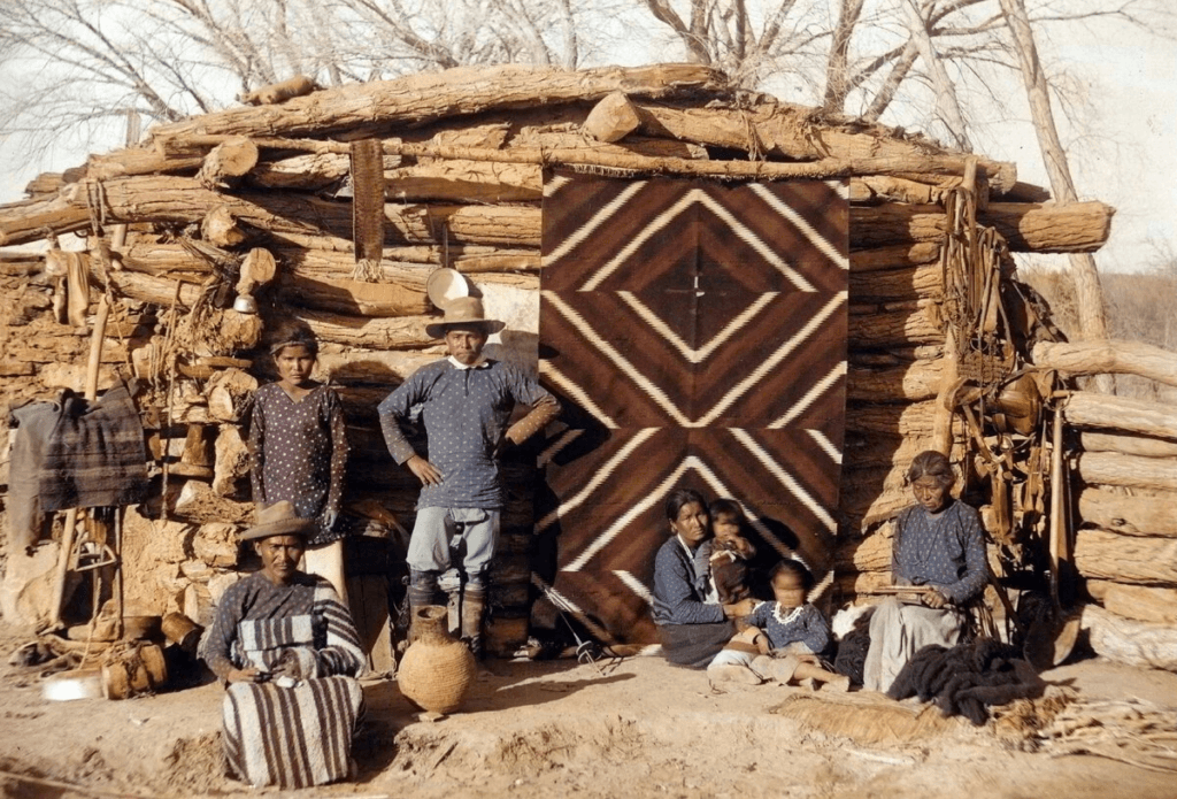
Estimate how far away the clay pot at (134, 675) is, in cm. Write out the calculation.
Edges: (101, 679), (166, 663)
True size ≈ 35.9 cm
Apparent size = sqrt((166 - 101)^2 + (679 - 663)^2) = 67 px
Focal length ≈ 1220 px
Distance from the camera = focal length * true size / apparent size = 1220 * 35.9 / 67 = 653.7 cm
